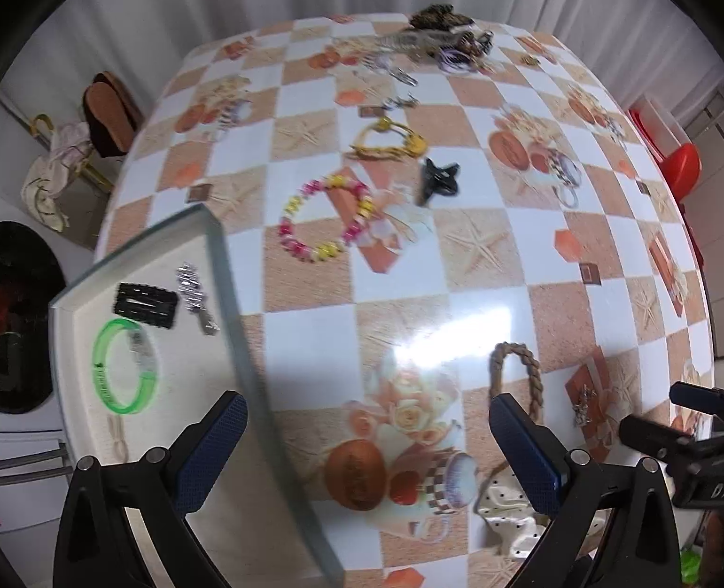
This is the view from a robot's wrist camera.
point (321, 363) z-depth	18.0 centimetres
point (385, 508) z-depth	15.2 centimetres
point (411, 348) z-depth	18.1 centimetres
point (208, 134) z-depth	23.9 centimetres
